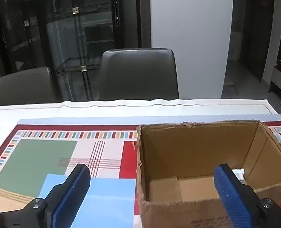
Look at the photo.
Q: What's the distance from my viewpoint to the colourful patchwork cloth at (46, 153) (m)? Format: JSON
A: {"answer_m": 0.470}
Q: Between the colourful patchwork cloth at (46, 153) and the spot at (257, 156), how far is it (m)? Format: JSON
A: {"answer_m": 0.528}
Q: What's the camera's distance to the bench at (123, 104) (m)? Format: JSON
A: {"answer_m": 0.654}
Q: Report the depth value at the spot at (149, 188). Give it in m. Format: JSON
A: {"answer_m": 0.357}
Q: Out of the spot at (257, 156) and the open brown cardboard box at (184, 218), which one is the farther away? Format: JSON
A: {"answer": "spot at (257, 156)"}
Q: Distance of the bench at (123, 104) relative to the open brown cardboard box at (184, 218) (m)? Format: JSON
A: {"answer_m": 0.493}
